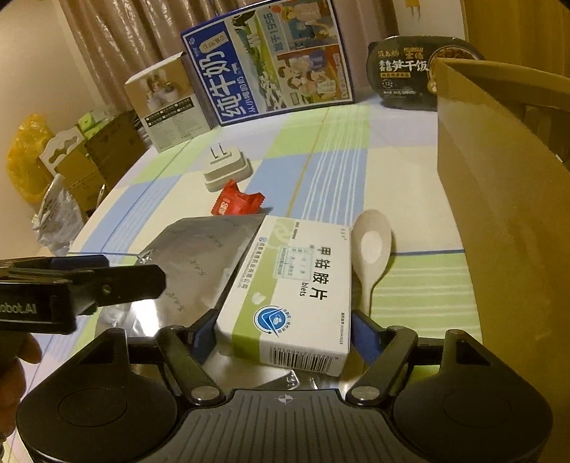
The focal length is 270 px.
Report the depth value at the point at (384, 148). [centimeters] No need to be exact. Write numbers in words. thirty-two centimetres
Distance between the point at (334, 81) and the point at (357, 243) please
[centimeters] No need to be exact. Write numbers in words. thirty-four centimetres
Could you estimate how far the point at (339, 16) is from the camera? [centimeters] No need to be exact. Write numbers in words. ninety-six centimetres
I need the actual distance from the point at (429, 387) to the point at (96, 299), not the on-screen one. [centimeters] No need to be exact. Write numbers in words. thirteen centimetres
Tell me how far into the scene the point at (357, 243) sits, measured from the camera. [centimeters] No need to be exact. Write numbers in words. twenty-two centimetres
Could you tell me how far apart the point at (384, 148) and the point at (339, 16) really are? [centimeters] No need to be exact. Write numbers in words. one hundred twelve centimetres
